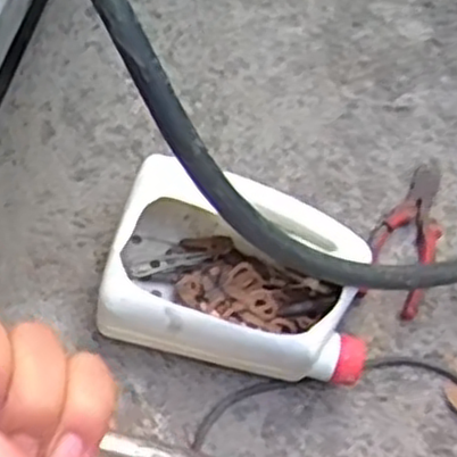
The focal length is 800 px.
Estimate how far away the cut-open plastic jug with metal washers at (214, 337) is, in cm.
72.3
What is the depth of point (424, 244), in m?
0.757
